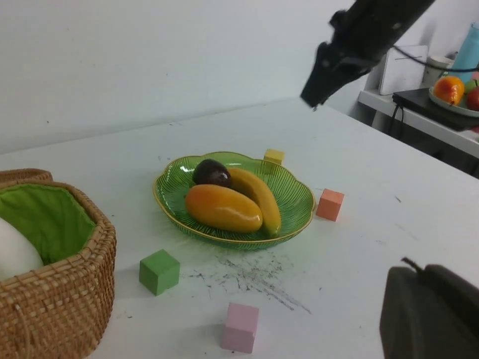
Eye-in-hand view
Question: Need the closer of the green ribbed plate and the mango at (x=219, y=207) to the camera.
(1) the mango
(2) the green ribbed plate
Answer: 1

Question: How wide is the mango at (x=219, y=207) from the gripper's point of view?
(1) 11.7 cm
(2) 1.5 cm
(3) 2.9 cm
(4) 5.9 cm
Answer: 4

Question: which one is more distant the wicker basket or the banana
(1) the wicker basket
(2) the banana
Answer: 2

